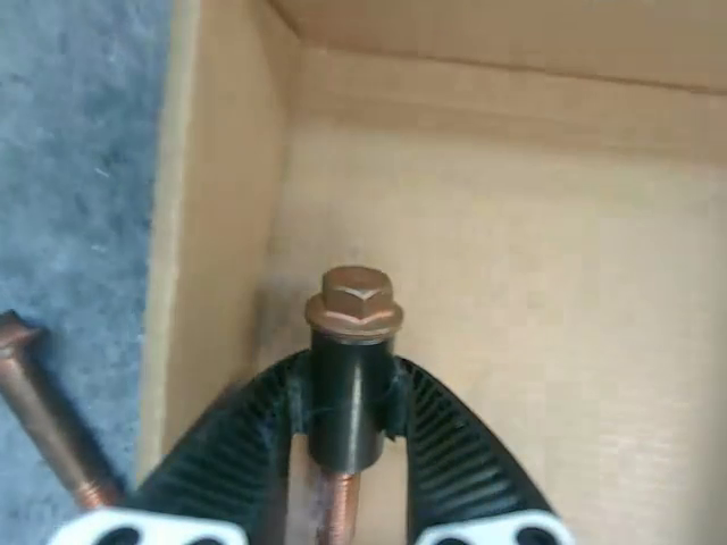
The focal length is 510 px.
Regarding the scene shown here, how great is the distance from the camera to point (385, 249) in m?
0.133

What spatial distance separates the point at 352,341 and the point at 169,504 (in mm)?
42

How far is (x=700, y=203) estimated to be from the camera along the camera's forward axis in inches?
5.32

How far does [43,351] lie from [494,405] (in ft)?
0.394

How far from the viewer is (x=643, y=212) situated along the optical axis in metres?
0.135

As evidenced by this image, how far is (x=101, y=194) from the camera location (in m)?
0.130

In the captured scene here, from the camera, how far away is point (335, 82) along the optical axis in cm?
12.7

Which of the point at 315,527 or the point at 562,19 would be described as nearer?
the point at 562,19

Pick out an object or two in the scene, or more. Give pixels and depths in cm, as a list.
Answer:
- black sleeve [347, 392]: 10.7 cm
- cardboard box [217, 227]: 9.5 cm

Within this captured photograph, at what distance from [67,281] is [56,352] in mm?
19

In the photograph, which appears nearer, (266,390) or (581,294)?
(266,390)

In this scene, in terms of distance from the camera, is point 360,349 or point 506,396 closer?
point 360,349

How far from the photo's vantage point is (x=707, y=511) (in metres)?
0.147

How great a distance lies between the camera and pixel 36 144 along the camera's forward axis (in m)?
0.128

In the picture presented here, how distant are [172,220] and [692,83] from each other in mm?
121

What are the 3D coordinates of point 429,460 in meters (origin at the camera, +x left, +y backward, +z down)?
(-0.009, -0.090, 0.033)

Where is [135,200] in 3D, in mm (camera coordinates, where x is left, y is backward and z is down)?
(61, -131, -19)

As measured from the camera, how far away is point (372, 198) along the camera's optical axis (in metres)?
0.131
